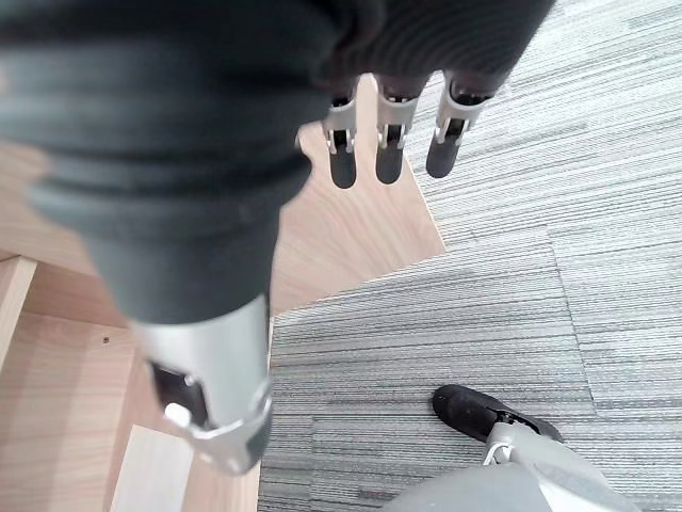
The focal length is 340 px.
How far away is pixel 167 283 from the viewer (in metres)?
0.06

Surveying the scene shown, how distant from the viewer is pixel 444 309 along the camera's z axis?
644mm

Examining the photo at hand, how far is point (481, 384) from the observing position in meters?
0.58

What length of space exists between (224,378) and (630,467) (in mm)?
661

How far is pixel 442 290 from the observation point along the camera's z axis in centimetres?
65.9

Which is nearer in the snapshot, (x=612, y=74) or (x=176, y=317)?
(x=176, y=317)

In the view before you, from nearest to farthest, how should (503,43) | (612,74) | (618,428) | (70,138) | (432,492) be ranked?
(70,138)
(503,43)
(432,492)
(618,428)
(612,74)

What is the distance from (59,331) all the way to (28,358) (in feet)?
0.16

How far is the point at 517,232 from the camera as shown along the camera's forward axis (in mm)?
642

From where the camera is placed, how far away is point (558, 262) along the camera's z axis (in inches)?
23.52

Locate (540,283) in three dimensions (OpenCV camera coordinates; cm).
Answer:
(38.2, 1.9, 59.8)

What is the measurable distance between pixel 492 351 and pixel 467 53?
1.999 feet

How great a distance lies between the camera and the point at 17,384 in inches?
16.04

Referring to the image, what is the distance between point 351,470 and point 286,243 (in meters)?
0.45

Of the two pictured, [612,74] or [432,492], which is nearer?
[432,492]

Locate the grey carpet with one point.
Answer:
(512, 289)

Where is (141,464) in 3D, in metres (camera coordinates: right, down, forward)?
(-0.252, 0.263, 0.462)

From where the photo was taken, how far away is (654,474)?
461mm
